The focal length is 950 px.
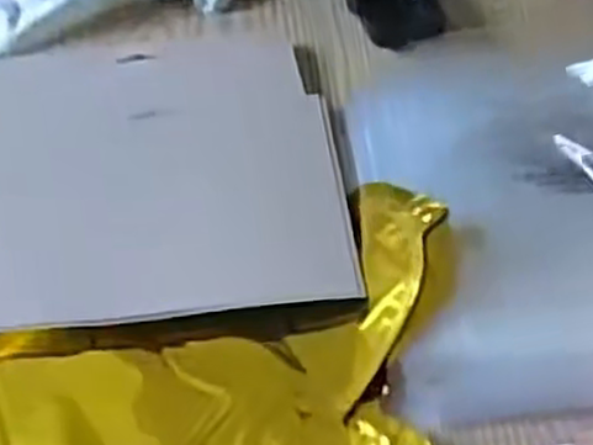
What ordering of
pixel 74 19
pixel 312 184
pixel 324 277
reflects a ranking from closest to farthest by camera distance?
pixel 324 277 < pixel 312 184 < pixel 74 19

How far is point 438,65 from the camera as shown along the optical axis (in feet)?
2.017

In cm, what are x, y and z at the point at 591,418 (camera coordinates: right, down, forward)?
(13.2, 8.8, 41.5)

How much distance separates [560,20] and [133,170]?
0.304 meters

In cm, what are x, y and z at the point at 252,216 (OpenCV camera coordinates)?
(-2.4, -0.3, 51.7)

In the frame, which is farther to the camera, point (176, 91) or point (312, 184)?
point (176, 91)

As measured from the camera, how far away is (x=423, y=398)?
418 millimetres

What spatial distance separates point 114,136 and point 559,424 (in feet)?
0.971

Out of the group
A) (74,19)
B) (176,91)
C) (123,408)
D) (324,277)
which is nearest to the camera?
(123,408)

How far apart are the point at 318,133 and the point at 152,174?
0.099 meters

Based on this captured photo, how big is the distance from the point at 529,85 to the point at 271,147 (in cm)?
16.5

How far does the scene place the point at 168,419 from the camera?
1.367ft

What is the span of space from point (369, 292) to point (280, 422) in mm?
82

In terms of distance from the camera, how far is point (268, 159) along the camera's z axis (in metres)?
0.545

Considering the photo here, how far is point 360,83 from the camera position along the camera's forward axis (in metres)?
0.601

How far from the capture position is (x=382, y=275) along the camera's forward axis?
458 mm

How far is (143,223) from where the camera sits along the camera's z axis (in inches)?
20.36

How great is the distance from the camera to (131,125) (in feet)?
1.842

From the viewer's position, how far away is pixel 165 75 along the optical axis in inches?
23.48

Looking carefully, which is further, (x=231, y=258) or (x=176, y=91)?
(x=176, y=91)

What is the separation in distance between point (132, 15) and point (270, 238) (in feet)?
0.813

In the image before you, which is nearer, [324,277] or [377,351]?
[377,351]

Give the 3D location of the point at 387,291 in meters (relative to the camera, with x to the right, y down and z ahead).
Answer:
(0.043, 0.033, 0.448)
